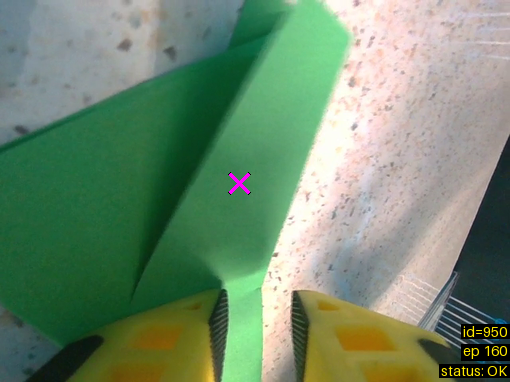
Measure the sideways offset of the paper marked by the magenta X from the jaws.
5 mm to the left.
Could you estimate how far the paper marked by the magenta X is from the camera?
The paper marked by the magenta X sits about 75 mm away.
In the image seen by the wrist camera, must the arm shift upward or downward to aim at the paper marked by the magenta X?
That's a move up.
